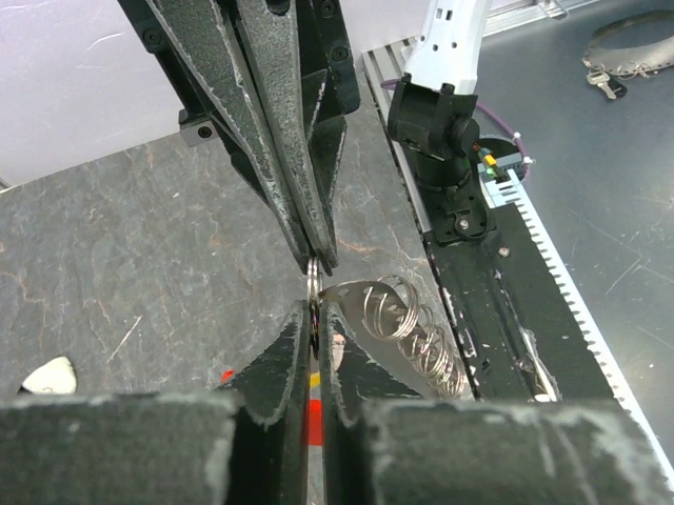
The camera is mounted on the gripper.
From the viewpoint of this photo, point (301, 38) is 6.4 inches away.
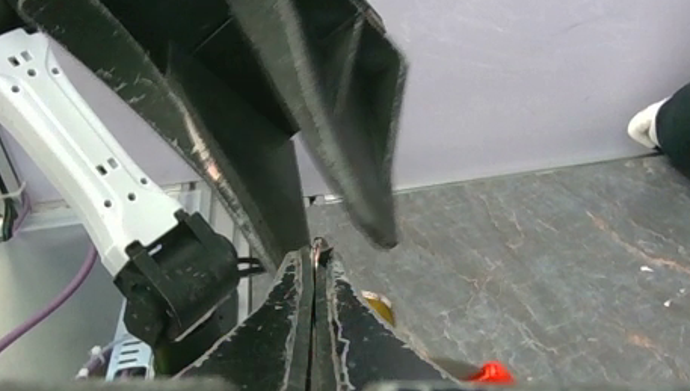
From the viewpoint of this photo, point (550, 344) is 22.3 inches away.
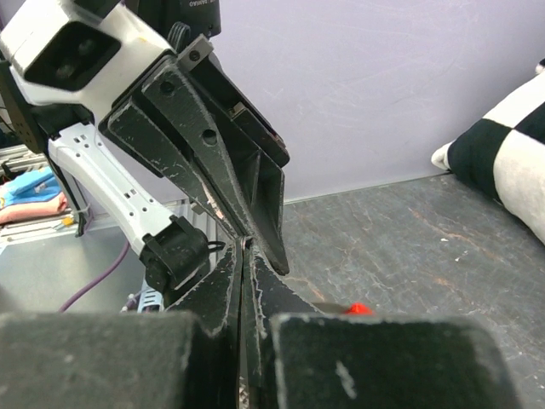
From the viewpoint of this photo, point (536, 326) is 18.9 inches away.
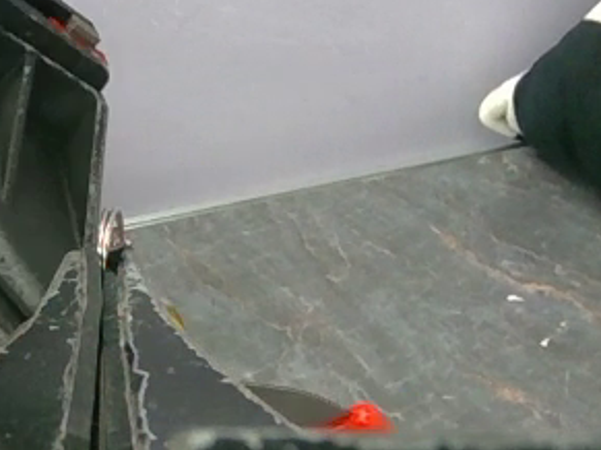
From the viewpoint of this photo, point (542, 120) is 30.3 inches away.
